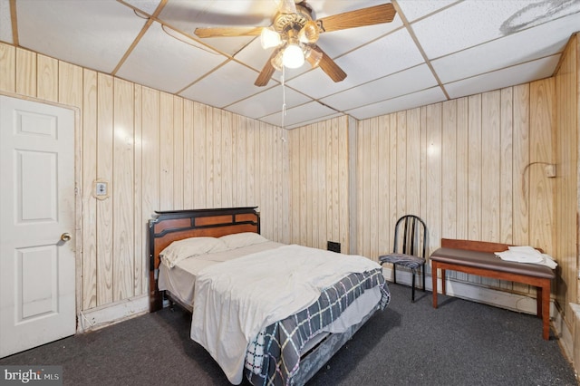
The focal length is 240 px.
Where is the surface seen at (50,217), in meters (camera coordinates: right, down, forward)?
(-2.22, 0.22, 2.21)

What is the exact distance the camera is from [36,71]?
215 centimetres

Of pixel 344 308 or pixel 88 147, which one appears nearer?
pixel 344 308

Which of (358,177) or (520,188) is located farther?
(358,177)

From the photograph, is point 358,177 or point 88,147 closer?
point 88,147

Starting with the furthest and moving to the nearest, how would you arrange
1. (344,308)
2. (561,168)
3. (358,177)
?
(358,177), (561,168), (344,308)

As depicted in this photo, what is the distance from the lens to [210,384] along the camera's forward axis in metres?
1.68

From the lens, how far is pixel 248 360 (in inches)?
57.6

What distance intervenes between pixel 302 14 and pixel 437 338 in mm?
2894

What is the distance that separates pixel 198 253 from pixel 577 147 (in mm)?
3512

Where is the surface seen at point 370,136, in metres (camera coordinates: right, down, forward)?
(1.31, -0.92, 3.90)

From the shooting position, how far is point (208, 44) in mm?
1985

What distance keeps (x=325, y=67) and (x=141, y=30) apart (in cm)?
144

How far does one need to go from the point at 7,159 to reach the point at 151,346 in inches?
79.0

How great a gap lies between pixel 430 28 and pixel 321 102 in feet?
5.27

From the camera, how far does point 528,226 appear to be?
2678 mm

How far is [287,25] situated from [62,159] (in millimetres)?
2377

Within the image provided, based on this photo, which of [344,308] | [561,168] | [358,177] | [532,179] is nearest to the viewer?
[344,308]

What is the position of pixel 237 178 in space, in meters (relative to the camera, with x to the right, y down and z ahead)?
(-0.82, -0.24, 3.77)

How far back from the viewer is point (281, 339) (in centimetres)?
142

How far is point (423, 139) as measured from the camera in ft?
11.1

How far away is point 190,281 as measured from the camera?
7.36 feet

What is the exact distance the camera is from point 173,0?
1.55 meters
